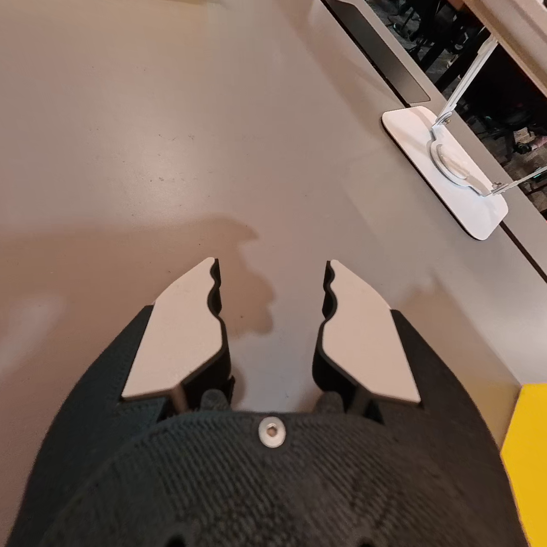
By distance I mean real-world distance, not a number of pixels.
How far is the point at (22, 225) away from the point at (126, 267)?
~5.6 cm.
How far is the point at (299, 541) away from the point at (116, 123)?
~23.6 cm.
How far is the point at (3, 74) away from the point at (54, 85)?
~2.6 cm.
i need the depth for the point at (3, 74)
~15.1 cm.
Looking at this photo, what's the depth of the point at (116, 123)?
~17.0 cm.
I need to know if the point at (54, 85) is closer than 10 cm to the camera. Answer yes or no.
No.
Where along the depth axis is the point at (22, 225), counting from the camera?
~12.6 cm.
